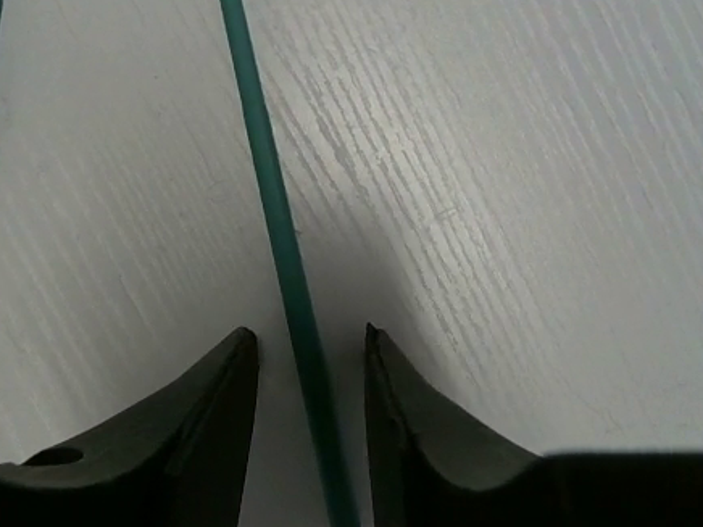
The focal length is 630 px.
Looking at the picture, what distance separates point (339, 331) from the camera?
15.1 cm

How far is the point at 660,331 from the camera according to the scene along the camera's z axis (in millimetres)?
152

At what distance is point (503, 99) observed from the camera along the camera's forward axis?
0.490 ft

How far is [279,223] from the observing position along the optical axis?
14.9 cm

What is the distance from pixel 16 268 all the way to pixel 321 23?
9.3 centimetres

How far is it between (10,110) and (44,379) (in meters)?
0.065

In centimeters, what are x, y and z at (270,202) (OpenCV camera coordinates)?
(-1.9, -1.4, 14.9)

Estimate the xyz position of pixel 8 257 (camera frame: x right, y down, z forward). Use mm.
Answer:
(-82, -2, 149)

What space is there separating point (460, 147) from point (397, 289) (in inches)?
1.44

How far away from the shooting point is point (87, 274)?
0.489 feet

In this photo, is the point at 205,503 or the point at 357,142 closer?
the point at 205,503

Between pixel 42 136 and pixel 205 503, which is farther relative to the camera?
pixel 42 136

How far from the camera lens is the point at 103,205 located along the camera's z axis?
0.149m

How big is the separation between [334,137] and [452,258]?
0.040 meters

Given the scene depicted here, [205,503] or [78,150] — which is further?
[78,150]

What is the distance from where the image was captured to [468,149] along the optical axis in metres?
0.150

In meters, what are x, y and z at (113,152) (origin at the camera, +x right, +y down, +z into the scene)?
(-0.056, -0.026, 0.148)

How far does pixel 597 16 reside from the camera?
149 mm

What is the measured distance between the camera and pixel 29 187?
0.148m

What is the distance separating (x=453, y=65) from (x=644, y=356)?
0.272 ft

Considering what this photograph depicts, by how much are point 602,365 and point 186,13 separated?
12.9 cm
